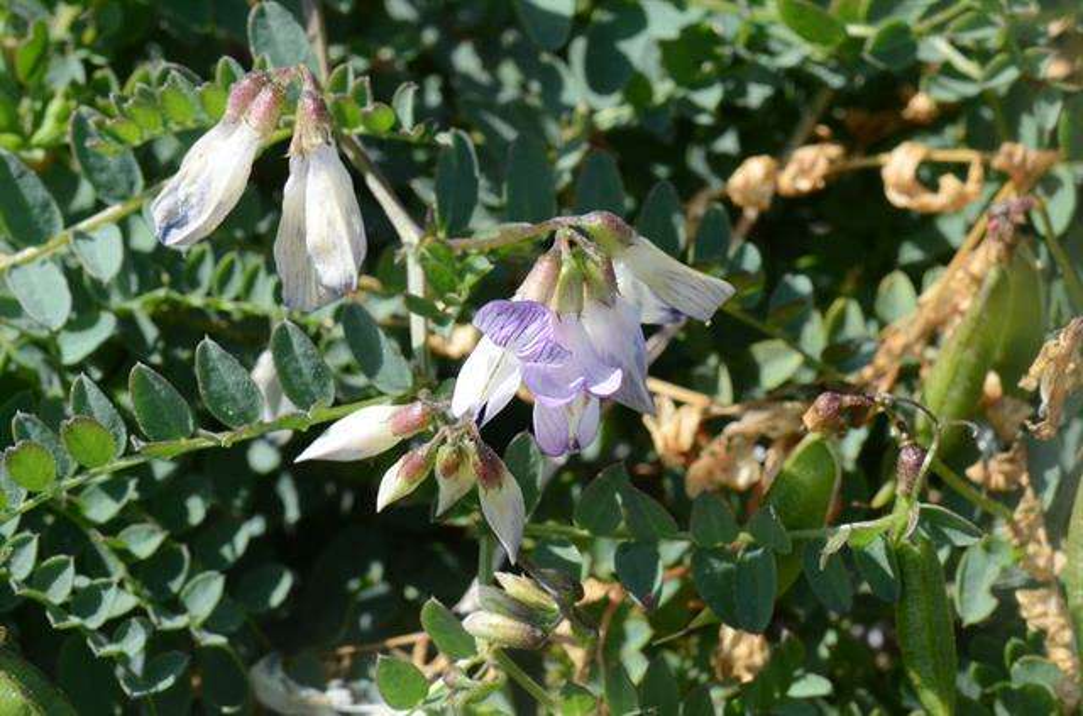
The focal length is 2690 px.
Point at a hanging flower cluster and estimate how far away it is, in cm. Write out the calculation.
Pixel: (542, 358)
Edges: (376, 500), (674, 259)
Size in pixels = √((674 - 376)² + (500 - 259)²) = 383 px
Real size ≈ 2.9 cm
Distance from the camera = focal length × real size / size in pixels = 2690 × 2.9 / 383 = 20.4 cm
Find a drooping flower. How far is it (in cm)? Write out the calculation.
Pixel: (317, 214)
Edges: (308, 73), (318, 307)
Size in pixels = √((318 - 308)² + (307 - 73)²) = 234 px
Real size ≈ 1.8 cm
Distance from the camera = focal length × real size / size in pixels = 2690 × 1.8 / 234 = 20.7 cm
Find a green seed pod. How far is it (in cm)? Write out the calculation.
Pixel: (987, 346)
Edges: (926, 440), (1033, 259)
Size in pixels = √((1033 - 926)² + (440 - 259)²) = 210 px
Real size ≈ 1.8 cm
Distance from the camera = focal length × real size / size in pixels = 2690 × 1.8 / 210 = 23.1 cm
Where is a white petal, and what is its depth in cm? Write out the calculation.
Pixel: (332, 222)
Edges: (325, 144), (340, 295)
Size in pixels = √((340 - 325)² + (295 - 144)²) = 152 px
Real size ≈ 1.1 cm
Distance from the camera = focal length × real size / size in pixels = 2690 × 1.1 / 152 = 19.5 cm
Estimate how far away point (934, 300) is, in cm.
24.6
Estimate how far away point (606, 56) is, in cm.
25.7
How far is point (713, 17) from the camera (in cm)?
25.8
